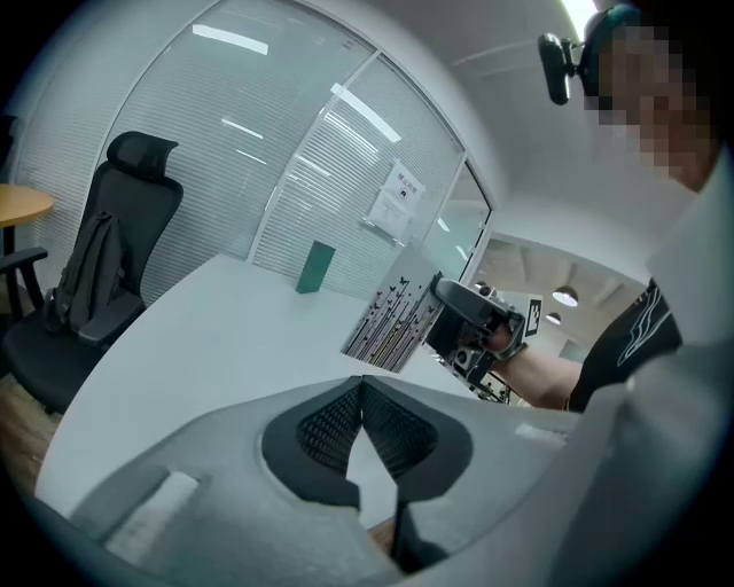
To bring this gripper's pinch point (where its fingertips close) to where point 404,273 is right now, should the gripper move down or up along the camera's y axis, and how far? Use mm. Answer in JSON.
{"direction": "up", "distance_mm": 71}

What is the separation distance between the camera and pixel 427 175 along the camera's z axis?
1140 mm

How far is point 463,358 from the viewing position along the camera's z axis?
20.7 centimetres

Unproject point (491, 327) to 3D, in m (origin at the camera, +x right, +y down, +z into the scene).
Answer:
(0.162, 0.047, 0.191)

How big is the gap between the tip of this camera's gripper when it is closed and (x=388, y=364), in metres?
0.086

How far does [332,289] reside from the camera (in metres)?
1.093

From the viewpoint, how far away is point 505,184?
166.0cm

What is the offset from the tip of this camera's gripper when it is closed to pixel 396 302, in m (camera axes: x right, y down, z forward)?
(0.024, -0.042, 0.063)

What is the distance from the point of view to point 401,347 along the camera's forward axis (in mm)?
188

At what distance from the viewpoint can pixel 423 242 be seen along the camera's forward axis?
1339 millimetres

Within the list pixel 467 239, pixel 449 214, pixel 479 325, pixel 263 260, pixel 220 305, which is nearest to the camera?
pixel 479 325

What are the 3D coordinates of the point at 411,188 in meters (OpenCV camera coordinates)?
(0.329, -0.730, 1.107)

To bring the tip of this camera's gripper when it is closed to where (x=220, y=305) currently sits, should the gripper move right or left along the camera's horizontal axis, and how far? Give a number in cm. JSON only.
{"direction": "left", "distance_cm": 40.3}

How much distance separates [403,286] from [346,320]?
59.9 centimetres

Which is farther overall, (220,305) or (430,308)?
(220,305)

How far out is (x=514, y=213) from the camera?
1.670 m

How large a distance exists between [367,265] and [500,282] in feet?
16.283

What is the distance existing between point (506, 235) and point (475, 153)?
1.051m

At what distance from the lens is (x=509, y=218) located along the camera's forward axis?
5.597 feet

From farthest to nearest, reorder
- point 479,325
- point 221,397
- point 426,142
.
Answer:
point 426,142 → point 221,397 → point 479,325

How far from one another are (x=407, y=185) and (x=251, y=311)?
47.17 inches

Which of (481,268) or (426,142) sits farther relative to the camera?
(481,268)

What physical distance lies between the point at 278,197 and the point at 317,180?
0.230 meters

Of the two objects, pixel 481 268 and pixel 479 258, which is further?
pixel 481 268

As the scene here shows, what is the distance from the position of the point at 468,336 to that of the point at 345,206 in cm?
96.7

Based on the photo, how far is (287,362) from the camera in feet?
1.149

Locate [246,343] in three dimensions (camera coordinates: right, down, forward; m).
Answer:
(-0.265, 0.117, 0.334)
